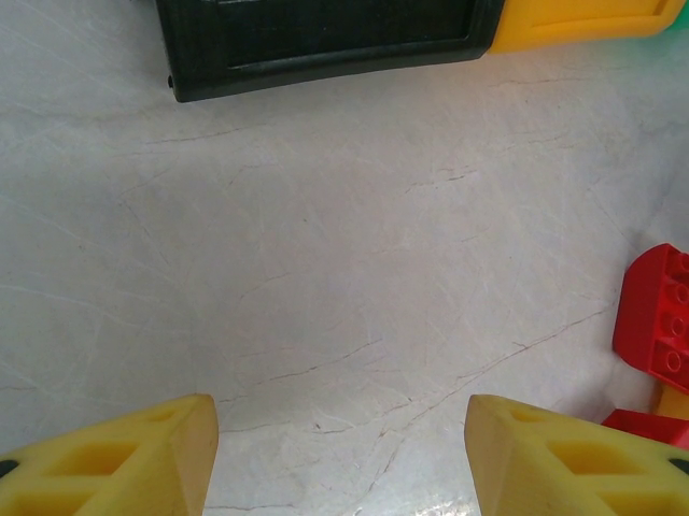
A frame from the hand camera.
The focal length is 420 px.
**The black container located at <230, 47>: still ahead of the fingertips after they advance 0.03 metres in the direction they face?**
Yes

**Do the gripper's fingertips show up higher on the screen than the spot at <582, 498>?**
Yes

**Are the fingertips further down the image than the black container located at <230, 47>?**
Yes

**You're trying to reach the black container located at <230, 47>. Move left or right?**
left

